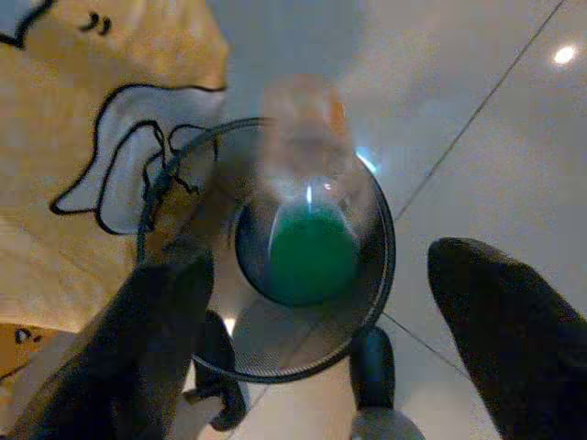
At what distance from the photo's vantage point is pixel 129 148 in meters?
0.32

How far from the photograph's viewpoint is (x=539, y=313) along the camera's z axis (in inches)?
2.55

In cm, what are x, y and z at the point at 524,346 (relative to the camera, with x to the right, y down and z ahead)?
(4.2, 2.3, 6.7)

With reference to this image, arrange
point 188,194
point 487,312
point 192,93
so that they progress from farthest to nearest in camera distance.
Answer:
point 188,194 > point 192,93 > point 487,312

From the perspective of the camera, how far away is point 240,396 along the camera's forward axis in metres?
0.58

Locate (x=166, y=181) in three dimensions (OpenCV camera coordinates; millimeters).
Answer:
(-125, -36, 373)

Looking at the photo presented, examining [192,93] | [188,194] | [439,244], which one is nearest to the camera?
[439,244]

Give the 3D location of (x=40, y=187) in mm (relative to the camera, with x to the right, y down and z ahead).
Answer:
(-174, -21, 259)

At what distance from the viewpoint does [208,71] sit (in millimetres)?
332

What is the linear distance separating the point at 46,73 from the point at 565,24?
26.44 inches

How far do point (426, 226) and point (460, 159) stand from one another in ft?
0.38

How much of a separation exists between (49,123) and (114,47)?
64 mm

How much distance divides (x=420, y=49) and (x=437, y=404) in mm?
538

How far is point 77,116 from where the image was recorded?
0.26 metres

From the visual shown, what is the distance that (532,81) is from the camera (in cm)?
55.5

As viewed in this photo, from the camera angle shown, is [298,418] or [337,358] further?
[298,418]

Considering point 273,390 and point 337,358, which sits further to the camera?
point 273,390

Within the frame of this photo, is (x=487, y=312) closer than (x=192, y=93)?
Yes

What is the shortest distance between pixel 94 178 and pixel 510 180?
55.0 cm

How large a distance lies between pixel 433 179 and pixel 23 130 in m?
0.52

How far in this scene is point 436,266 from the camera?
10.2cm

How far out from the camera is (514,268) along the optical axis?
0.08 metres

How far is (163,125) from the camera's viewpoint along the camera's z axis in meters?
0.34
